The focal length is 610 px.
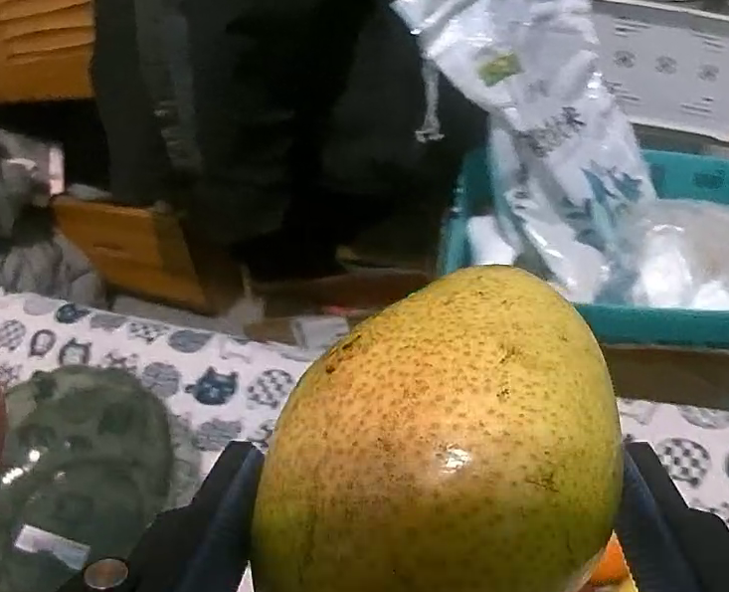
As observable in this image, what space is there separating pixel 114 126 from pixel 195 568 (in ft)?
2.500

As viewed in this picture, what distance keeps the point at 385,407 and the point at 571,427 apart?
28mm

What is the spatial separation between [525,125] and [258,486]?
499 mm

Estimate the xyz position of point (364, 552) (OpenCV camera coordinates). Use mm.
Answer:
(-1, 35, 80)

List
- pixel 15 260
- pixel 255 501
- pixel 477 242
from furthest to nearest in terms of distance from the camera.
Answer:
1. pixel 15 260
2. pixel 477 242
3. pixel 255 501

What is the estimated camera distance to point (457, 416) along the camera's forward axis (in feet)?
0.277

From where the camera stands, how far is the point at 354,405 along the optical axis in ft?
0.298

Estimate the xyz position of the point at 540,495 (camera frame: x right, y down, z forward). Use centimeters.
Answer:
(2.4, 2.8, 8.1)

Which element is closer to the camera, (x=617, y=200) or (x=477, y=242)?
(x=617, y=200)

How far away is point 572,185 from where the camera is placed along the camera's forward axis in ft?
1.820

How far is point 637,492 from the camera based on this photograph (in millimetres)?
89

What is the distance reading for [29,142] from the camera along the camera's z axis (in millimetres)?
1009

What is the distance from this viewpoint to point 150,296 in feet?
3.569

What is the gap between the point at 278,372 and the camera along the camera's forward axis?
456mm

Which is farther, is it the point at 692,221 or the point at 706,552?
the point at 692,221

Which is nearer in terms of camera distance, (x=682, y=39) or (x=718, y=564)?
(x=718, y=564)

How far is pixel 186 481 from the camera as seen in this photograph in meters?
0.411

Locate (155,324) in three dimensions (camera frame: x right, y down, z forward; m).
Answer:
(-0.186, 0.025, 0.525)

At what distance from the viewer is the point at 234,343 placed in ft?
1.615

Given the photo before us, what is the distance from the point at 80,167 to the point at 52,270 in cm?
20.9

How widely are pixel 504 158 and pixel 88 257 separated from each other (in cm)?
83.3

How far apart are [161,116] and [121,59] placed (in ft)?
0.297

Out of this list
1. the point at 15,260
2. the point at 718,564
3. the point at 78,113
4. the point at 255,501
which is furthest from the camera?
the point at 78,113
